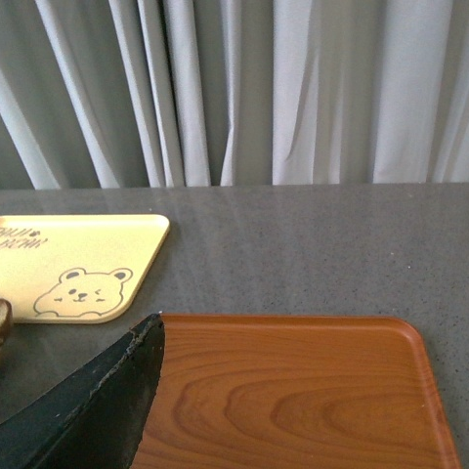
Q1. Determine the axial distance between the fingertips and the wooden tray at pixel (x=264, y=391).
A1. about 16.4 cm

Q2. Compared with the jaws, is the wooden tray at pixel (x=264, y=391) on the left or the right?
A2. left

